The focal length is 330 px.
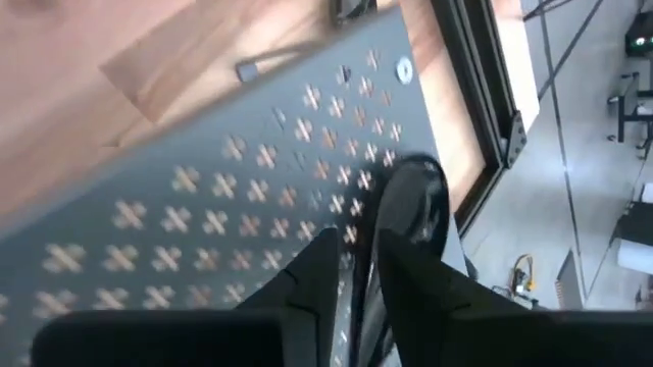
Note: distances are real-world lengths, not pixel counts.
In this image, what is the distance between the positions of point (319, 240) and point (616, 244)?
5.50 m

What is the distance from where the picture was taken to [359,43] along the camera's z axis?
118 mm

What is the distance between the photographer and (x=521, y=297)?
2.86 m

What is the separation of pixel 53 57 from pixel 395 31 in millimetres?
173

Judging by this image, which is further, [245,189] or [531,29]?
[531,29]

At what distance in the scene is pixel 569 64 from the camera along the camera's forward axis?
2756 mm

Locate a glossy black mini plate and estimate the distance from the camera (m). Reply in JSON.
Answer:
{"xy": [413, 199], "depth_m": 0.142}

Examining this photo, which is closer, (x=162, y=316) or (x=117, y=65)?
(x=162, y=316)

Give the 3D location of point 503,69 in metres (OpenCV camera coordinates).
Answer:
(0.229, -0.150, 0.428)

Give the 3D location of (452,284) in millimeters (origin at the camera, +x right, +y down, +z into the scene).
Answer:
(26, 21, 68)

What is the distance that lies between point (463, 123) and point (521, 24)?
19.5 centimetres

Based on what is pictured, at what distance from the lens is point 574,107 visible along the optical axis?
2.96 meters

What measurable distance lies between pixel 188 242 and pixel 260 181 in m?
0.03

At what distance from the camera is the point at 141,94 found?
7.79 inches

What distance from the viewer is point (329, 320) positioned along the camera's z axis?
0.07 m

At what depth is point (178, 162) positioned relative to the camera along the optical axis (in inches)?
3.46

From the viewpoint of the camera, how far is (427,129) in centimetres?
14.7

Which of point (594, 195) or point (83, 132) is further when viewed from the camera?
point (594, 195)
